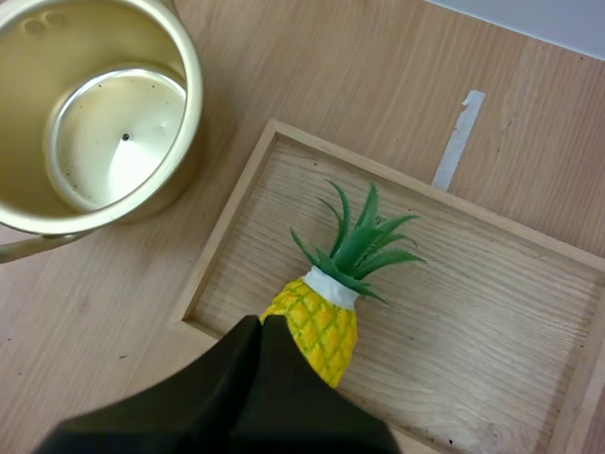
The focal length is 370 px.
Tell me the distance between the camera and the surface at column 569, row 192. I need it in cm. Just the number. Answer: 25.9
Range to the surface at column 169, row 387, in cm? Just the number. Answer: 6.6
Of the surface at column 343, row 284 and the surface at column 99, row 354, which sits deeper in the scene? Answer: surface at column 99, row 354
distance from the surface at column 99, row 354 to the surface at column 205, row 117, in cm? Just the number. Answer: 19.5
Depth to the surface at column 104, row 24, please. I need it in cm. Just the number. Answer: 25.0
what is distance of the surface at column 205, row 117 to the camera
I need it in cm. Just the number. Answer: 29.0
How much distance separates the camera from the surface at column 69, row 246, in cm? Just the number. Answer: 28.0
